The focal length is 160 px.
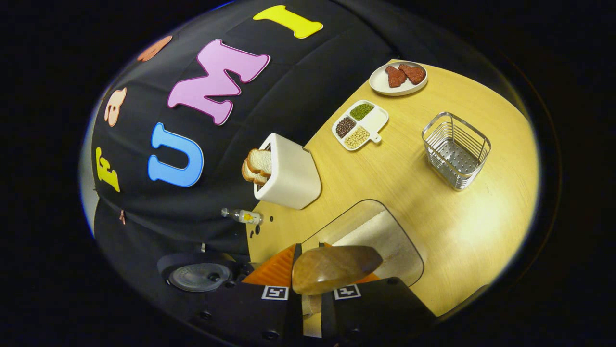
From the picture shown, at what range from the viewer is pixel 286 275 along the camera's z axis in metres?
0.081

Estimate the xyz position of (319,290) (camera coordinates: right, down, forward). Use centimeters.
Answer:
(0.6, 7.0, 6.3)

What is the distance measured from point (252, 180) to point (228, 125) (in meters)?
0.324

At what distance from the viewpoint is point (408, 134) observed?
0.944ft

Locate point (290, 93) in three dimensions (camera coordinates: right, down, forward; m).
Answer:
(-0.075, -0.373, 0.523)

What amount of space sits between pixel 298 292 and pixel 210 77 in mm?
681

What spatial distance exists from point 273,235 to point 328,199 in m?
0.303

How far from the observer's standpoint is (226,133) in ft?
1.755

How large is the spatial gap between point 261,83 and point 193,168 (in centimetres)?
49.9

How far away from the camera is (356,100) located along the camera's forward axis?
1.530 feet

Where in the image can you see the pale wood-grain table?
(481, 226)

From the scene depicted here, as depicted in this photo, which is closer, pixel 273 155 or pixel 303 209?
pixel 273 155

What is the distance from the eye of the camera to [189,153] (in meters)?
0.502

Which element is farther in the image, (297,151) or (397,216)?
(297,151)

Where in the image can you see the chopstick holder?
[456, 151]

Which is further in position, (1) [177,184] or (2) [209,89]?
(1) [177,184]

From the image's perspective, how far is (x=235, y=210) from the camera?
572 millimetres

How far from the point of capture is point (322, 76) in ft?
1.666

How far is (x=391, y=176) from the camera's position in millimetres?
297
